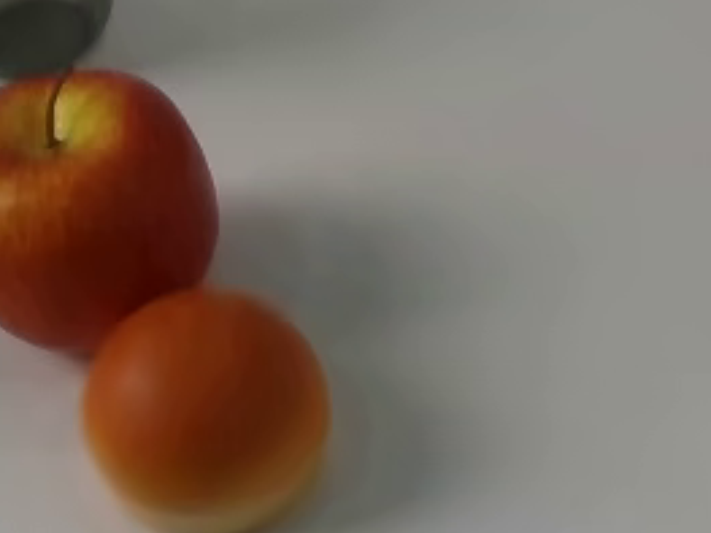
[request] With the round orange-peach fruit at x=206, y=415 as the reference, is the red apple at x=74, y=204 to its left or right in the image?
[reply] left
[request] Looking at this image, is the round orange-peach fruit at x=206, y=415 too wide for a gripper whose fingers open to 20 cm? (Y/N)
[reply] N
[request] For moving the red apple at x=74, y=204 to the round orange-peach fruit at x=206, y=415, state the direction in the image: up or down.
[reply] down
